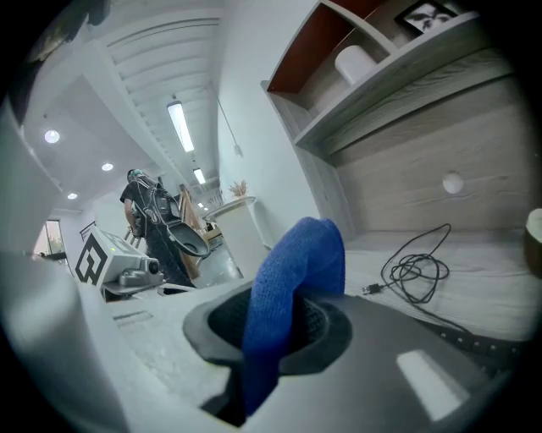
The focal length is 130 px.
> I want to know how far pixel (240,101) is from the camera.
84.7 cm
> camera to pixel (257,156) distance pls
101.1 cm
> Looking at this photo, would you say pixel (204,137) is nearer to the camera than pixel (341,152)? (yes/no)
no
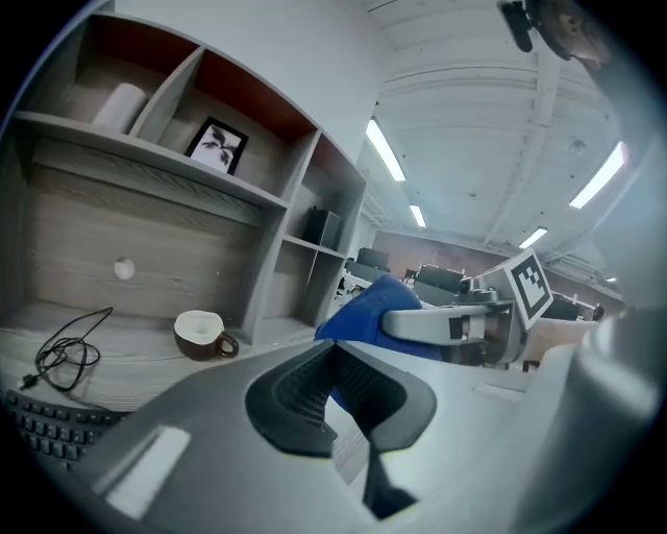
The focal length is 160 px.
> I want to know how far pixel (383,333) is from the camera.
14.5 cm
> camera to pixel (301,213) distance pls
50.9 cm
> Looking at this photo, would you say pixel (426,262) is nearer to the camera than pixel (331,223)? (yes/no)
no
